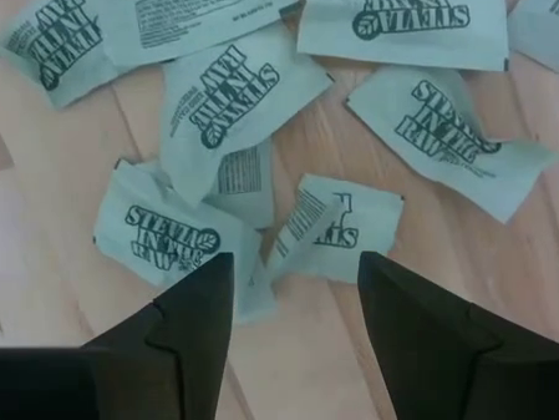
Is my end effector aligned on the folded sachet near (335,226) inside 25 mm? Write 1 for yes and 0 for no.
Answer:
1
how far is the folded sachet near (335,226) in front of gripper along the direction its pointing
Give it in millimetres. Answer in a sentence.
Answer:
Along the tool axis, the folded sachet near (335,226) sits beyond the tool tip by 28 mm.
